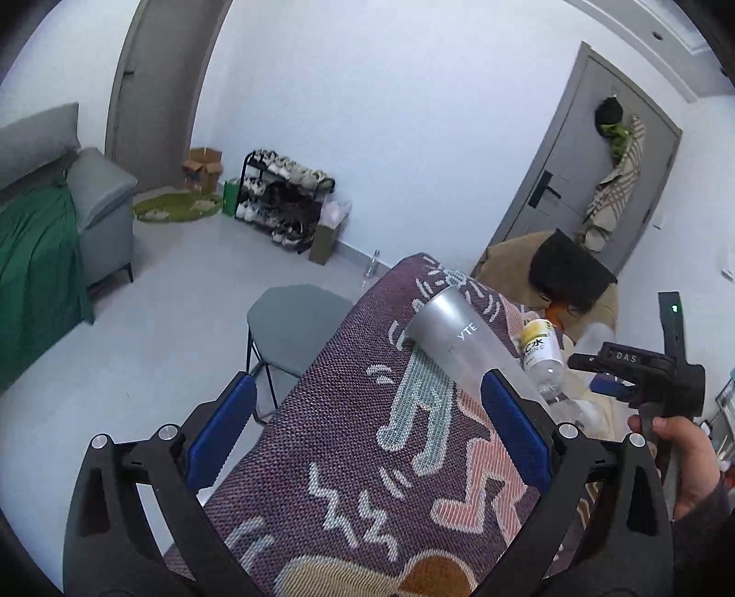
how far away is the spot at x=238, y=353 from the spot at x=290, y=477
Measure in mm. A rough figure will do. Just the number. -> 1069
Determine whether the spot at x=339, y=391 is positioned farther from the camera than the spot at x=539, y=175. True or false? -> False
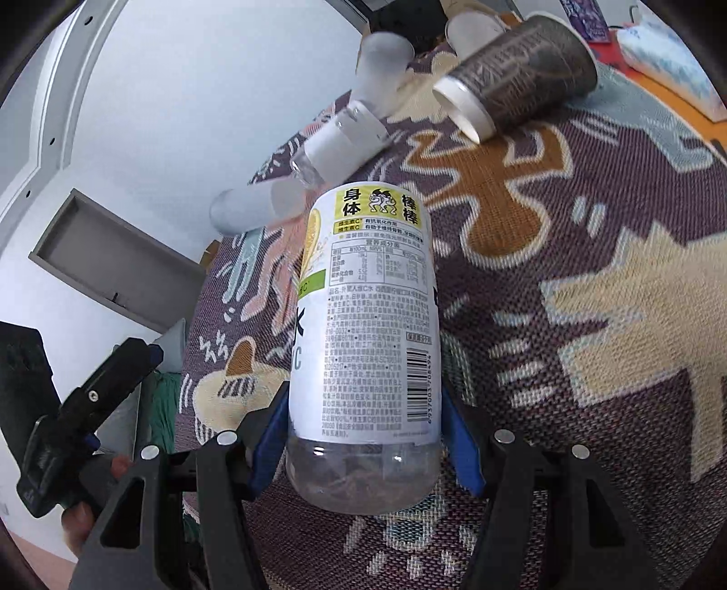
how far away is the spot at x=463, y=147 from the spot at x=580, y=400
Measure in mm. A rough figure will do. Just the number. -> 210
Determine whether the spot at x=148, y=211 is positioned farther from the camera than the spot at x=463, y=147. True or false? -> True
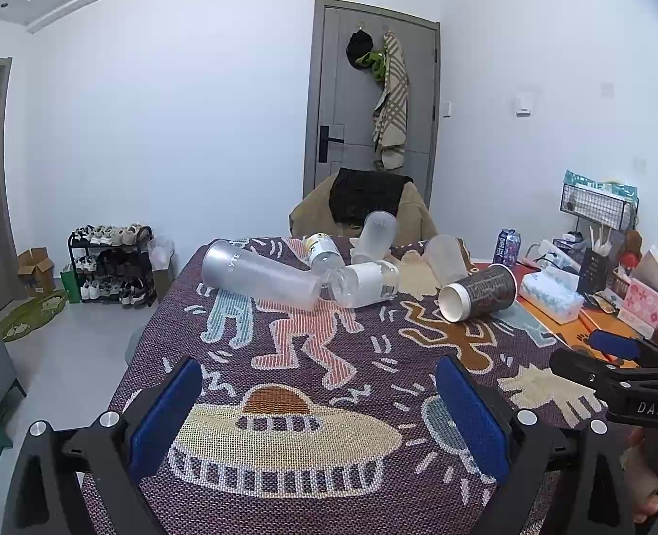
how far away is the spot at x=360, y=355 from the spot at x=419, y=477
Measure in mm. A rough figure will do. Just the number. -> 184
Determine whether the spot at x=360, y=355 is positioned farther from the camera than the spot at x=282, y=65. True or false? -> False
